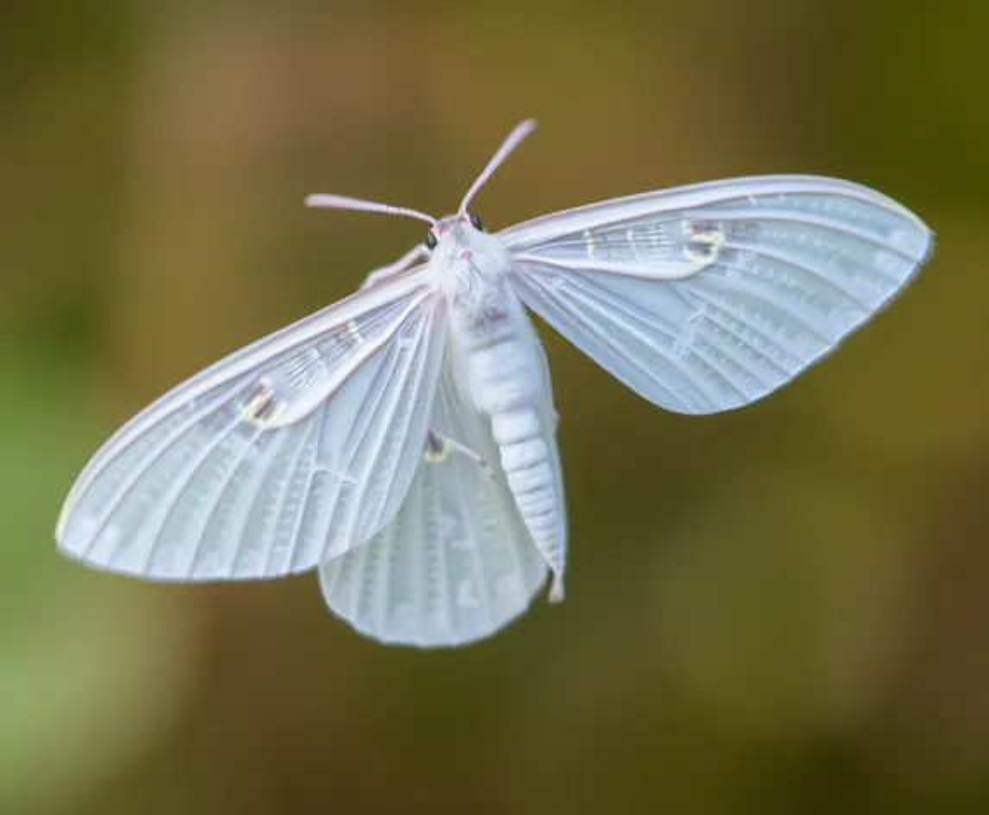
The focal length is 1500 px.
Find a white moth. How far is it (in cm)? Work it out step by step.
Pixel: (472, 398)
Edges: (71, 556), (907, 211)
Span in the image = √((907 − 71)² + (556 − 211)²) = 904 px
True span ≈ 4.1 cm
Distance = focal length × true span / span in the image = 1500 × 4.1 / 904 = 6.8 cm
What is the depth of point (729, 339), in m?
0.069
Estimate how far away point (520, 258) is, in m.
0.069
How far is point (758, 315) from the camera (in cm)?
6.9
